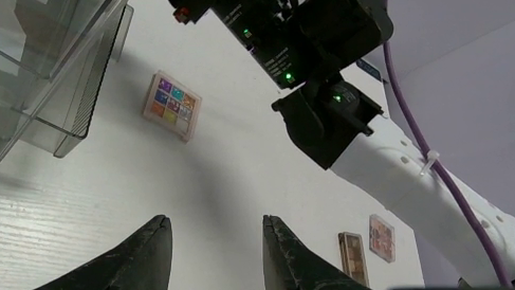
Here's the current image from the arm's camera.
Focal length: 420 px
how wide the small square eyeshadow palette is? 7.3 centimetres
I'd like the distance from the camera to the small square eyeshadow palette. 53.0 centimetres
